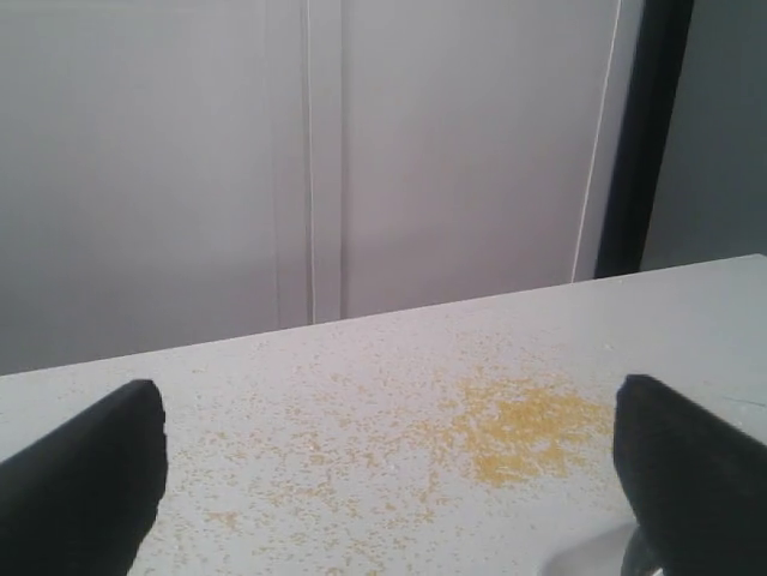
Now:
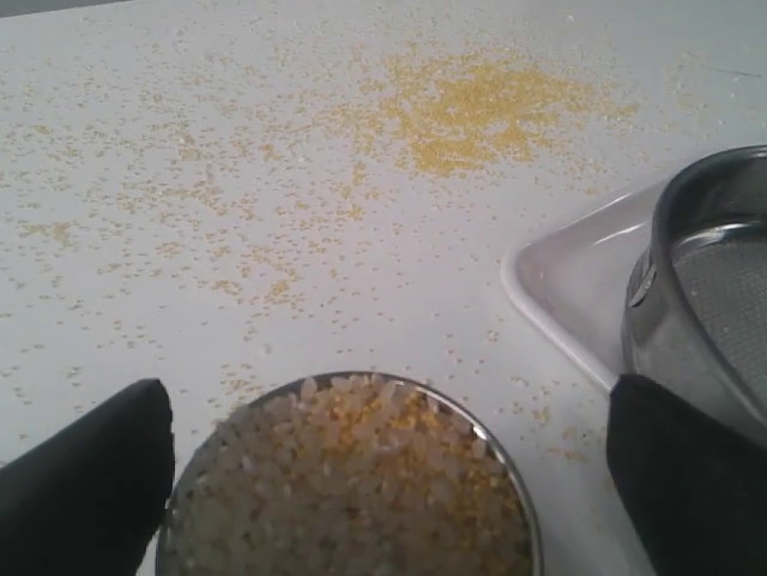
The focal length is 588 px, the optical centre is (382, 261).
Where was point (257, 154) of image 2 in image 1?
[362, 461]
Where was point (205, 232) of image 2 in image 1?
[323, 525]
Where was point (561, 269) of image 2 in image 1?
out of view
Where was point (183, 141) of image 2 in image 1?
[313, 447]
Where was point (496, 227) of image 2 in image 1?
[534, 536]
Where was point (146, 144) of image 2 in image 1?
[288, 450]
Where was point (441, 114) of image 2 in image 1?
[498, 431]
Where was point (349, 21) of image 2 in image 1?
[434, 347]
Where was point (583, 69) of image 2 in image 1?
[614, 394]
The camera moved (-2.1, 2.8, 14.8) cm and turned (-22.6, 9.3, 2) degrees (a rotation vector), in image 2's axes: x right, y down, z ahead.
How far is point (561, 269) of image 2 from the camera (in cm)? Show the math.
Same point in image 1: out of view, so can't triangulate
Depth ≈ 26.5 cm
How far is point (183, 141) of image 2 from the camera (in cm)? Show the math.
Same point in image 1: (313, 447)
Lens distortion: small
Without the rotation = (313, 447) rotated by (22.6, -9.3, -2) degrees = (220, 215)
Shift in y = 215 - 141 = 74 px
Pixels from centre = 215 - 261 = -46 px
Depth = (focal length * move down - pixels from centre * move ahead) / shift = (588 * 2.8 - (-46) * 14.8) / 74 = (1646.4 - (-680.8)) / 74 = 2327.2 / 74 = 31.4 cm
